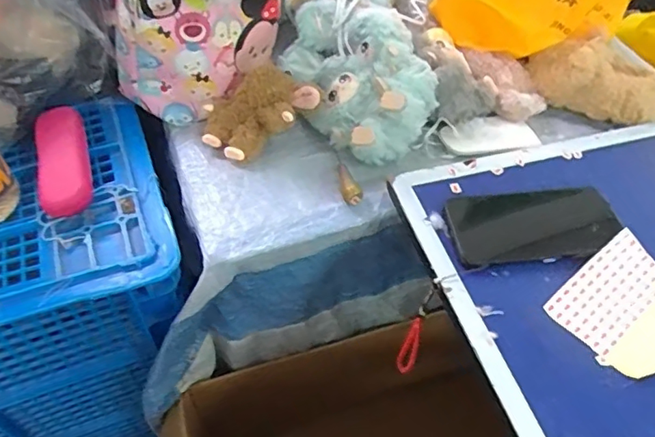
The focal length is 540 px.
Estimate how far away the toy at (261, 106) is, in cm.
61.5
